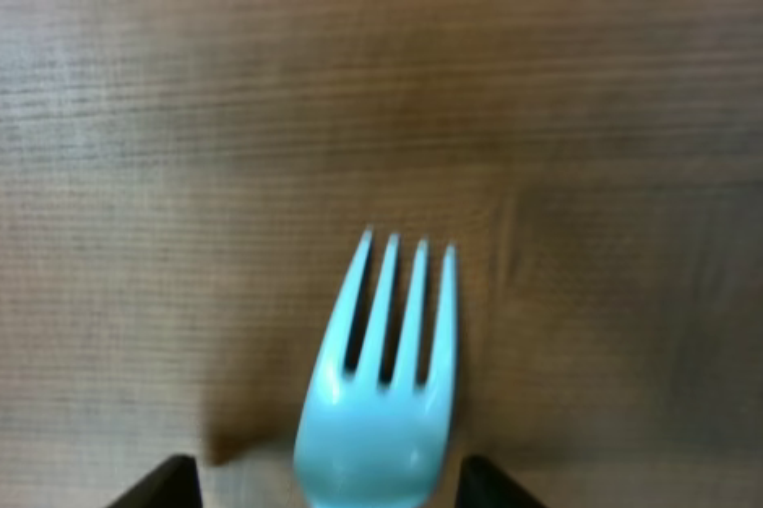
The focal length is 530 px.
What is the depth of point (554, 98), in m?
0.09
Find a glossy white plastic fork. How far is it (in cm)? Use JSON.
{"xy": [374, 424], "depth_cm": 9.1}
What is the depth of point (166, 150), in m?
0.09
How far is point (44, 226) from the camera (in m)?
0.10
